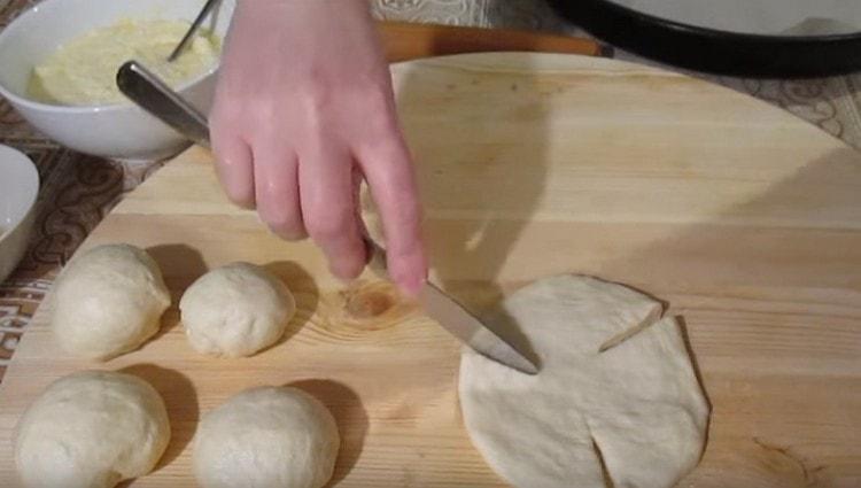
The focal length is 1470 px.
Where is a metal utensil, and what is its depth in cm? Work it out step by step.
Location: (427, 295)
Opposite edges: (121, 71), (537, 371)
Span in the image = √((537 - 121)² + (371 - 71)²) = 513 px
True span ≈ 20.5 cm
Distance = focal length · true span / span in the image = 1470 · 20.5 / 513 = 58.7 cm
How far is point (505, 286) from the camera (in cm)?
64.3
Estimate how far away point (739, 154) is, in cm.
68.4
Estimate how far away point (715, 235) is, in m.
0.655
